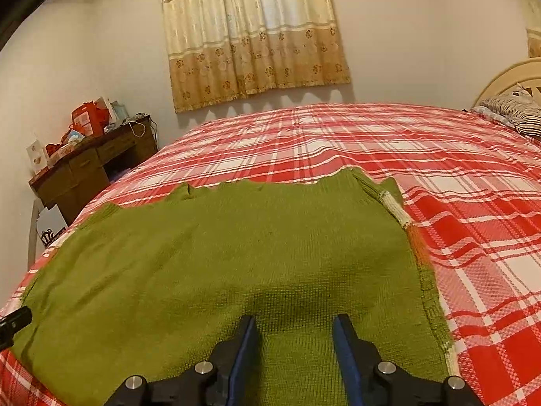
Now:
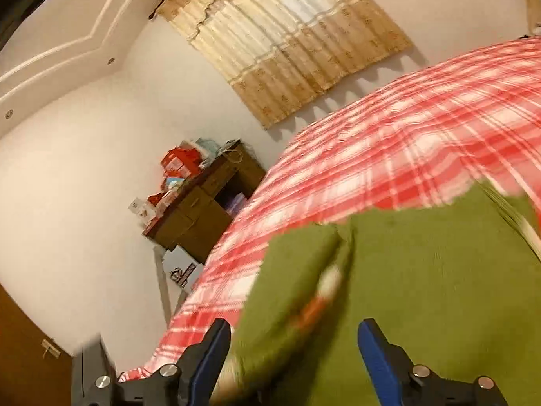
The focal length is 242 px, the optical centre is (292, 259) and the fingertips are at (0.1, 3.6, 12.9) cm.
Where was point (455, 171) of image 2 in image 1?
[333, 166]
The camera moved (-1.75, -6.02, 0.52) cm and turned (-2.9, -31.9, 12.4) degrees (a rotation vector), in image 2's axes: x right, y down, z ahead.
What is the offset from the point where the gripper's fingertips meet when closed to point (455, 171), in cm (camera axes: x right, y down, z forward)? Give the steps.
In image 1: (333, 166)
Lens distortion: too large to triangulate
Depth by eye ~ 22.7 cm
Right of the camera ~ 19.5 cm
Down from the camera ~ -10.5 cm
Offset = (right, down, depth) - fingertips = (19.5, -10.5, 22.7) - (0.1, 3.6, 12.9) = (19.4, -14.1, 9.8) cm
Between the fingers? no
